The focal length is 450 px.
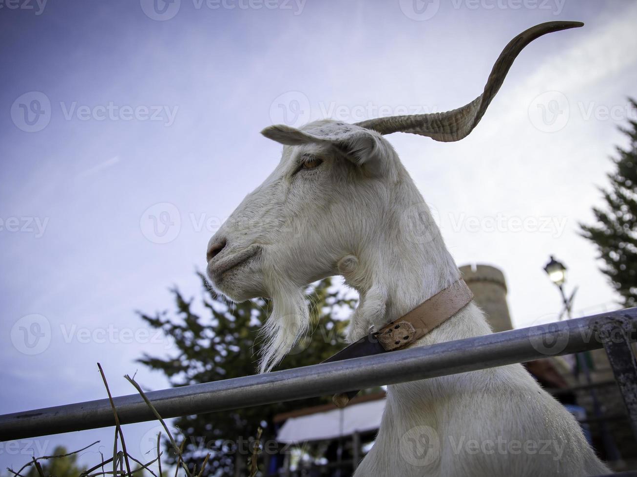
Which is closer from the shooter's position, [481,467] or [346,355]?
[481,467]

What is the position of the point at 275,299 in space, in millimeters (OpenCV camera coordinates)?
(-190, 268, 1997)

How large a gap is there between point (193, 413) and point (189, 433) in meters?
10.0

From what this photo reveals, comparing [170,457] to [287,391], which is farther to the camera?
[170,457]

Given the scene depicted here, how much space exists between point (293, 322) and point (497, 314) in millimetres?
10612

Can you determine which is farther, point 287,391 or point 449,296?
point 449,296

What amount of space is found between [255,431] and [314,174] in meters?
10.0

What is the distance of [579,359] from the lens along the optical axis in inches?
563

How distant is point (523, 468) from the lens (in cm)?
130

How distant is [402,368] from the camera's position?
1.18 meters

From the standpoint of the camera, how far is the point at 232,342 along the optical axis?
11103 millimetres

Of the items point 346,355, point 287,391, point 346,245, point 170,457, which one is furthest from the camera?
point 170,457

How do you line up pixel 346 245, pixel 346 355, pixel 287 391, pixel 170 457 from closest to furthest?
pixel 287 391 < pixel 346 355 < pixel 346 245 < pixel 170 457

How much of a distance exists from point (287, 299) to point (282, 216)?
0.36 metres

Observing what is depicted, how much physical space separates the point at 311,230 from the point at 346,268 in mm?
219

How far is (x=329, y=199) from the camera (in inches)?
78.3

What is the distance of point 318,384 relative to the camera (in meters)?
1.22

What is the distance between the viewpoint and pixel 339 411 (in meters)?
10.6

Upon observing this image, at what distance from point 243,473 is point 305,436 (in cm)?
214

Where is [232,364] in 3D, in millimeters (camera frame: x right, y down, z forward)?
(-1983, 2912, 10539)

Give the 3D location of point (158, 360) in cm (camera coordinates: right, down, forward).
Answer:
(-390, 297, 1111)

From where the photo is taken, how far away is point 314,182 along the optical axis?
6.67ft

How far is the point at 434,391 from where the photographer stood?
1540 mm
